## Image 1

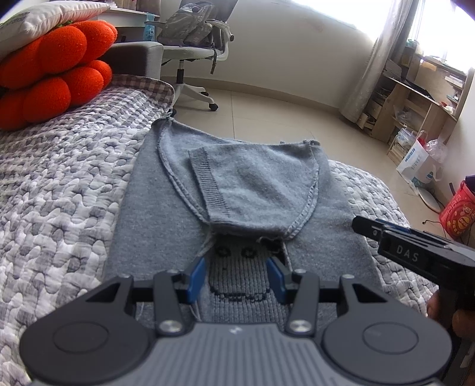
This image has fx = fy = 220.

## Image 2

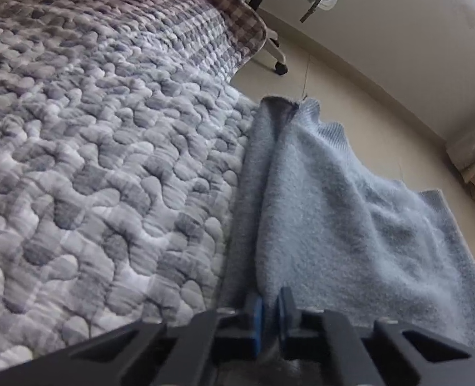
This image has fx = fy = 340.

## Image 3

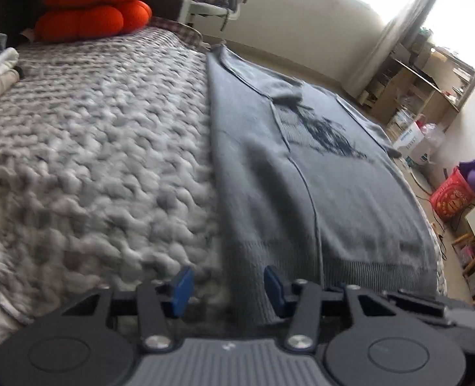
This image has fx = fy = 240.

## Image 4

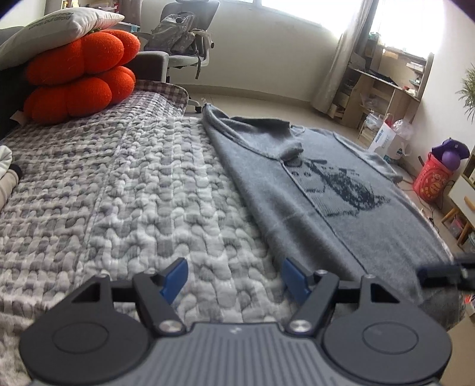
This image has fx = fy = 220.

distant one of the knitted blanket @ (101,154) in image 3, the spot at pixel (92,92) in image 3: the spot at pixel (92,92) in image 3
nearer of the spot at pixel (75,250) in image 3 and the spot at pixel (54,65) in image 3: the spot at pixel (75,250) in image 3
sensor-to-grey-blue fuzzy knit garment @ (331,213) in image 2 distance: 23 centimetres
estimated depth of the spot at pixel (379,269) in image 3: 22 centimetres
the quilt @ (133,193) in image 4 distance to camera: 25 centimetres
